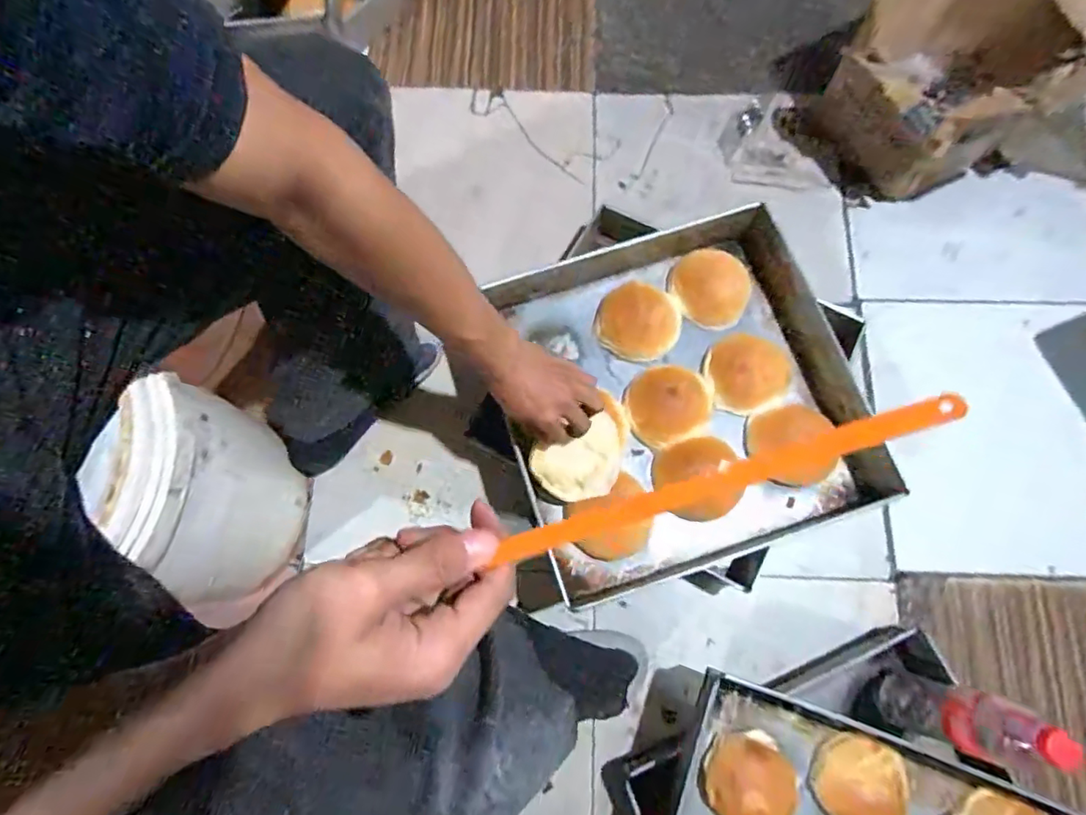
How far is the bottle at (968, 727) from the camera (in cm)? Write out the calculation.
Opposite edges: (879, 684), (1085, 762)
Physical size ~ 23.5 cm
Size in pixels = sqrt((1085 - 879)**2 + (762 - 684)**2) = 220 px
Focal length ~ 560 px
Depth = focal length * physical size / size in pixels = 560 * 23.5 / 220 = 59.8 cm
